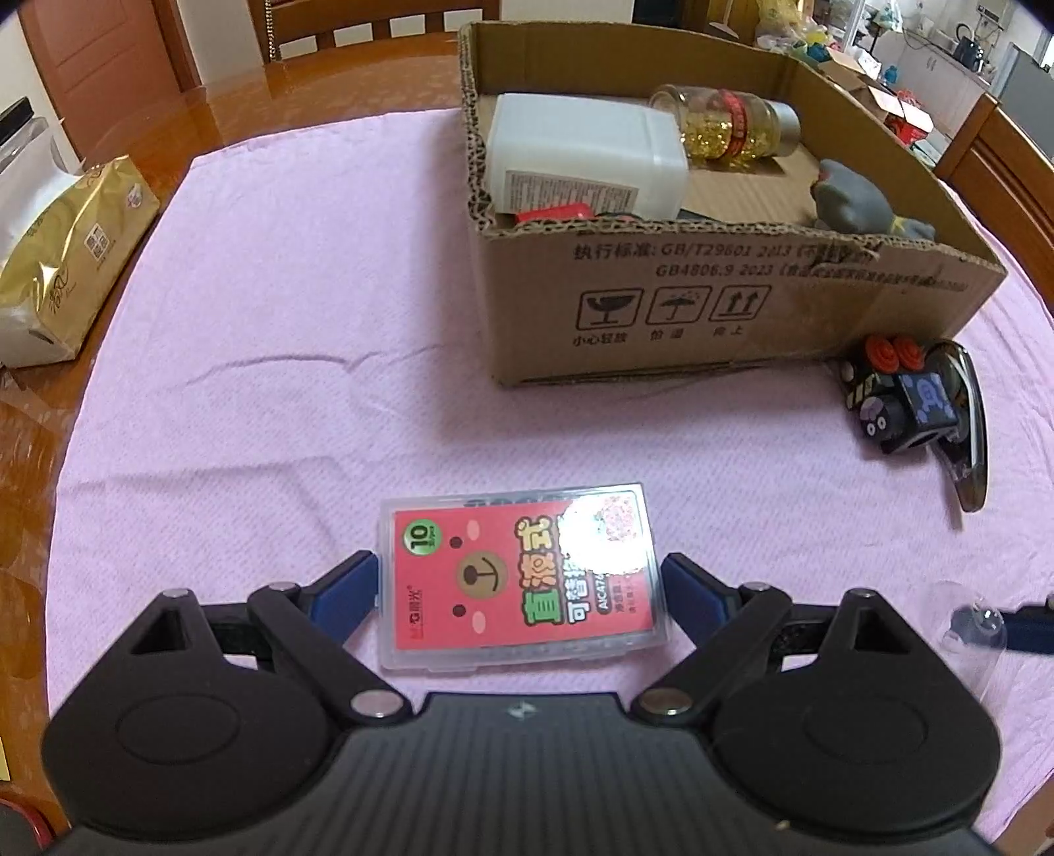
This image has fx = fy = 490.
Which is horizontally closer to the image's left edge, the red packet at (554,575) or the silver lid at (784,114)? the red packet
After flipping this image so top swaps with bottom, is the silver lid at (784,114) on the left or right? right
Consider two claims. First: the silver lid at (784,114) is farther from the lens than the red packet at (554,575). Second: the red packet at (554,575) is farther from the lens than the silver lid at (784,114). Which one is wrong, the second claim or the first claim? the second claim
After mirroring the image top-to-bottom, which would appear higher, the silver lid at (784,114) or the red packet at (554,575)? the red packet
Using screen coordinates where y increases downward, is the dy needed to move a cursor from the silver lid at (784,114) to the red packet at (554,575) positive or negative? positive
